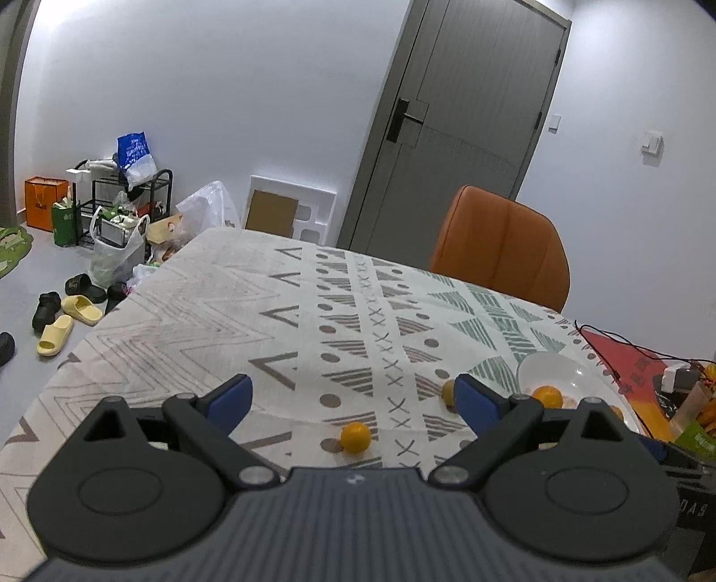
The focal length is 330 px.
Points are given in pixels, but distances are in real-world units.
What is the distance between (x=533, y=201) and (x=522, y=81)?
698mm

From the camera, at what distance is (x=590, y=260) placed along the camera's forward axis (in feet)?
3.609

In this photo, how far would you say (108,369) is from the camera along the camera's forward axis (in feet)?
0.717

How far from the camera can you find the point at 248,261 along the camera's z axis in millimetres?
444

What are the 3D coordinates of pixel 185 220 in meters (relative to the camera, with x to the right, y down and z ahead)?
(-0.841, -0.389, 1.474)

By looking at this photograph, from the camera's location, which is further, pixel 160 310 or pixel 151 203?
pixel 151 203

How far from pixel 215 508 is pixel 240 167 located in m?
1.801

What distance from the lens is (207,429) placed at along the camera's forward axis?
0.244 feet

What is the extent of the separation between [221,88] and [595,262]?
1.912m

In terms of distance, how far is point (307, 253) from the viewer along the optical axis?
51.6 cm

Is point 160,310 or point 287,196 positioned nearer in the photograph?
point 160,310

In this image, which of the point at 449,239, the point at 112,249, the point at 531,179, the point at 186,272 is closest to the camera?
the point at 186,272

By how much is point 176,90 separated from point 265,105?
1.733ft

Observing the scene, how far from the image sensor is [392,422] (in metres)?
0.276

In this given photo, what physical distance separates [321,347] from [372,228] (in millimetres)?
1531

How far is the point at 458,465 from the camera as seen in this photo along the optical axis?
0.206 feet

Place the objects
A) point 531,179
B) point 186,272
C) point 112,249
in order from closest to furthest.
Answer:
1. point 186,272
2. point 112,249
3. point 531,179

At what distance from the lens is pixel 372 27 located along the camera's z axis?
123.9 centimetres

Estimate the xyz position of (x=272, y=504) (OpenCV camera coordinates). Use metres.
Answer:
(-0.015, 0.037, 0.050)

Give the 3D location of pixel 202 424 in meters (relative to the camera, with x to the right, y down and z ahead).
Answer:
(-0.040, 0.033, 0.077)

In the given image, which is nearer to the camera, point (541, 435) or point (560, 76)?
point (541, 435)

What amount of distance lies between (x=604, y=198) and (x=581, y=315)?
49.1cm

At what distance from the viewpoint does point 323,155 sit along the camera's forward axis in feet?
5.205
